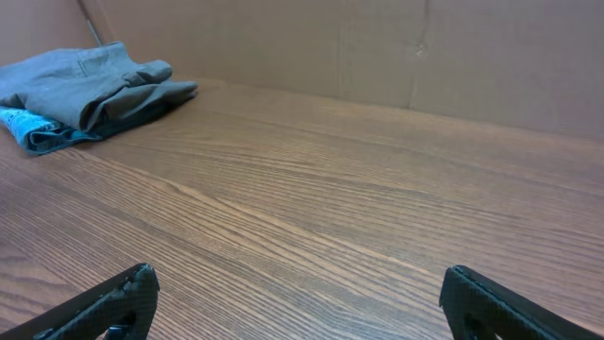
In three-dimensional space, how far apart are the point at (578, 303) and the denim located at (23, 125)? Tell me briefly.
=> It comes to 72.0 centimetres.
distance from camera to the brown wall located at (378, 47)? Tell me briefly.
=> It's about 56.5 centimetres away.
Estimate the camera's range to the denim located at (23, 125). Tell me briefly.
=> The camera is 46.6 centimetres from the denim located at (23, 125).
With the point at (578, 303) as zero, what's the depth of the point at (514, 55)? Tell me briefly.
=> Something like 21.6 centimetres.
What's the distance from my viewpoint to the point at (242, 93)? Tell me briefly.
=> 70.0 centimetres.
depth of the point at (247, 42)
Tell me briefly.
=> About 68.1 centimetres from the camera.
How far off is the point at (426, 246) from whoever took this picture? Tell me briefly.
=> About 31.8 centimetres.
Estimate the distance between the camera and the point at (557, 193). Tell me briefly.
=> It's roughly 38.4 centimetres from the lens.
